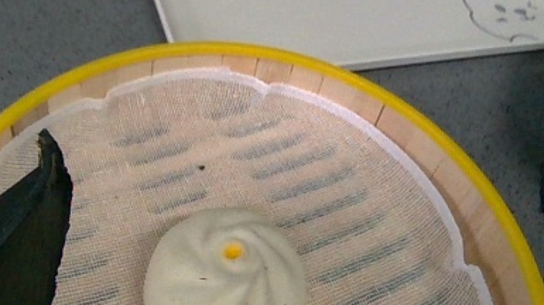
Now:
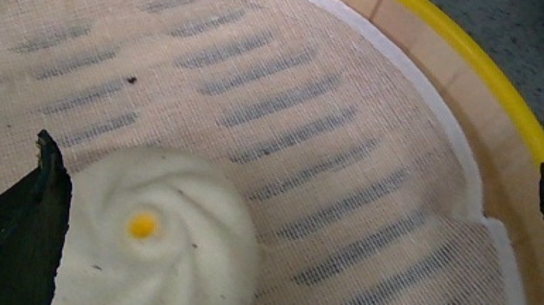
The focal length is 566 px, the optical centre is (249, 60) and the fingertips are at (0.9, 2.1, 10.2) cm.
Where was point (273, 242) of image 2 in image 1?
[312, 284]
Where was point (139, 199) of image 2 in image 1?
[228, 235]
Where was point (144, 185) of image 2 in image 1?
[230, 227]
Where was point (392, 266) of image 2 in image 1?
[400, 304]
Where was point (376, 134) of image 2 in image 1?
[383, 210]
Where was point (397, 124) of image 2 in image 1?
[398, 202]
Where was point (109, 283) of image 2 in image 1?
[212, 289]
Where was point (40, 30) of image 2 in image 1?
[134, 130]
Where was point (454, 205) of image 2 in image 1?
[444, 260]
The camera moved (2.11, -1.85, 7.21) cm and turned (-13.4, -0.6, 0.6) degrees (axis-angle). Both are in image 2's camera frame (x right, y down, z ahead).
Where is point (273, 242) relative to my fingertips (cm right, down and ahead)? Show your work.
Same point in image 1: (312, 284)
Lens distortion: small
With the camera's turn undone = (312, 284) rotated by (13.4, 0.6, -0.6) degrees = (316, 141)
Parallax in y = 141 - 242 = -101 px
Pixels from centre = 141 - 60 = 81 px
Depth = (focal length × move down - pixels from centre × move ahead) / parallax = (566 × (-1.85) - 81 × 7.21) / (-101) = (-1047.1 - 584.01) / (-101) = -1631.11 / (-101) = 16.1 cm
Right of the camera = (x - centre x) × depth / focal length = (273 - 249) × 16.1 / 566 = 0.7 cm
Down from the camera = (y - centre y) × depth / focal length = (242 - 60) × 16.1 / 566 = 5.2 cm
Offset = (right, down, depth) - fingertips = (0.7, 5.2, 16.1) - (0.9, 2.1, 10.2) = (-0.2, 3.1, 5.9) cm
Would closing now pinch that exact spot? no
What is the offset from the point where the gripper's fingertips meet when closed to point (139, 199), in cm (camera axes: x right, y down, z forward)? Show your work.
Same point in image 1: (228, 235)
Lens distortion: small
With the camera's turn undone = (228, 235) rotated by (13.4, 0.6, -0.6) degrees = (236, 98)
Parallax in y = 98 - 199 = -101 px
Pixels from centre = 98 - 60 = 38 px
Depth = (focal length × move down - pixels from centre × move ahead) / parallax = (566 × (-1.85) - 38 × 7.21) / (-101) = (-1047.1 - 273.98) / (-101) = -1321.08 / (-101) = 13.1 cm
Right of the camera = (x - centre x) × depth / focal length = (139 - 249) × 13.1 / 566 = -2.5 cm
Down from the camera = (y - centre y) × depth / focal length = (199 - 60) × 13.1 / 566 = 3.2 cm
Offset = (right, down, depth) - fingertips = (-2.5, 3.2, 13.1) - (0.9, 2.1, 10.2) = (-3.4, 1.1, 2.9) cm
Would closing now pinch that exact spot? no
